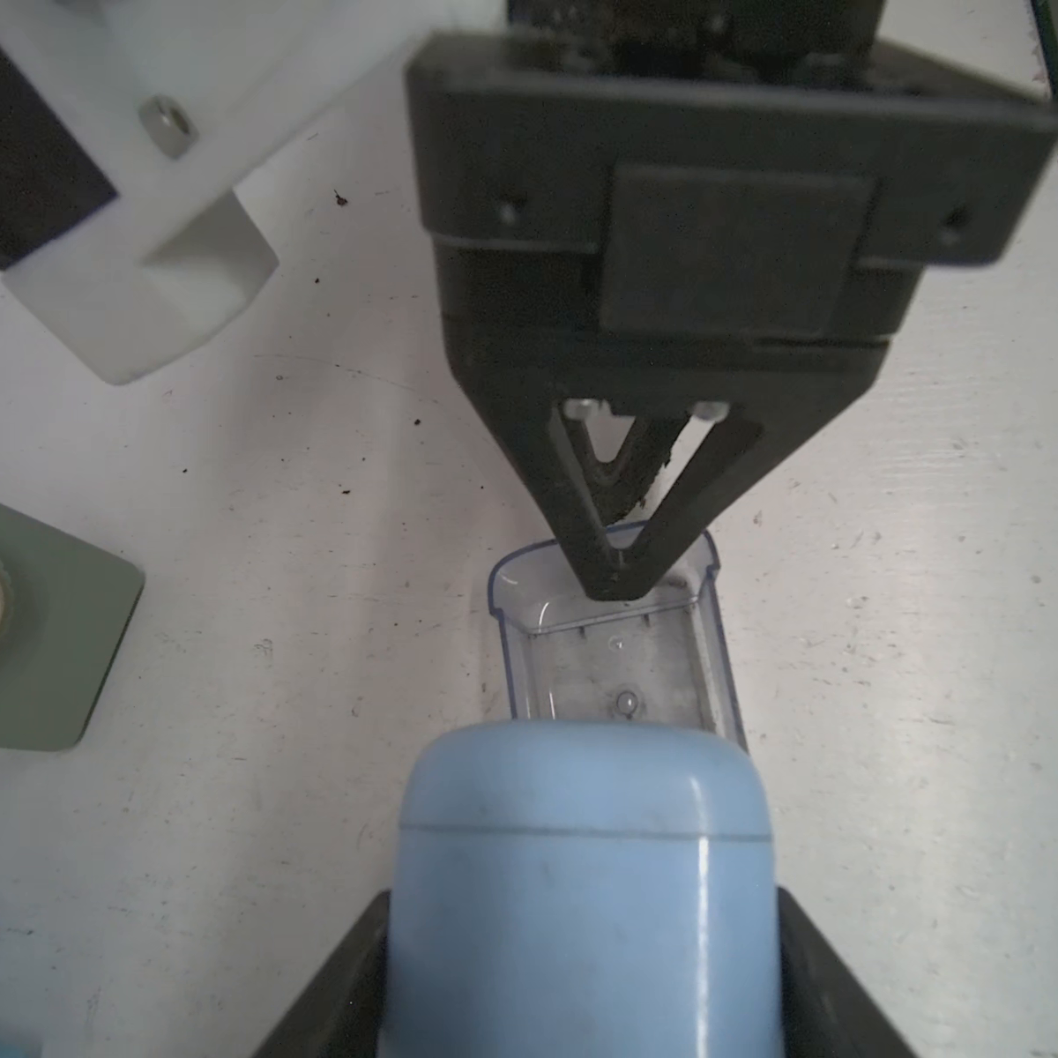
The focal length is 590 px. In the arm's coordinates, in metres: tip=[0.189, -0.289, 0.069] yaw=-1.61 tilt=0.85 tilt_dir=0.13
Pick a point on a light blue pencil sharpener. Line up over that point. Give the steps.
Light blue pencil sharpener: pixel (577, 804)
Where the gripper would land: (550, 901)
Offset right in the image ≈ 0.009 m
Offset up in the image ≈ 0.013 m
Image right, in the arm's axes = (cos(yaw), sin(yaw)) = (cos(-1.61), sin(-1.61)) = (-0.039, -0.999)
Image up, in the arm's axes = (-sin(yaw), cos(yaw)) = (0.999, -0.039)
Move = offset right × image right + offset up × image up = 0.009 × (-0.039, -0.999) + 0.013 × (0.999, -0.039) = (0.013, -0.009) m
Goal = tip + move = (0.189, -0.289) + (0.013, -0.009) = (0.202, -0.298) m
Distance to move = √(0.013² + (-0.009)²) = 0.016 m
Already lined up (within 0.02 m)? 0.016 < 0.02, so yes
